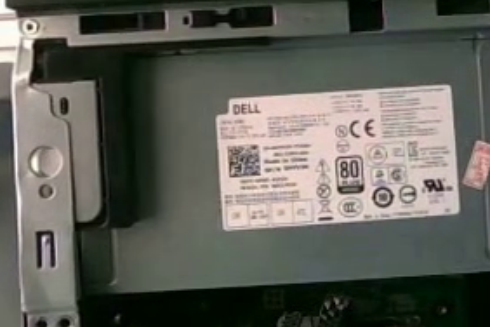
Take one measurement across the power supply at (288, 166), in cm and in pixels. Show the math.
Physical size: about 7.7 cm
Endpoints: (282, 45), (295, 283)
Size in pixels = sqrt((295 - 282)^2 + (283 - 45)^2) = 238 px
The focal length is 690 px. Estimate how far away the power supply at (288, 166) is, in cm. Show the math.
Depth = focal length * physical size / size in pixels = 690 * 7.7 / 238 = 22.3 cm
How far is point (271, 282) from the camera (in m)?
0.222
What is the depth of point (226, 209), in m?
0.222
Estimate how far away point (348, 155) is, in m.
0.223
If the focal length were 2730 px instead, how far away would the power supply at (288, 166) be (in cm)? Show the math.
Depth = focal length * physical size / size in pixels = 2730 * 7.7 / 238 = 88.3 cm
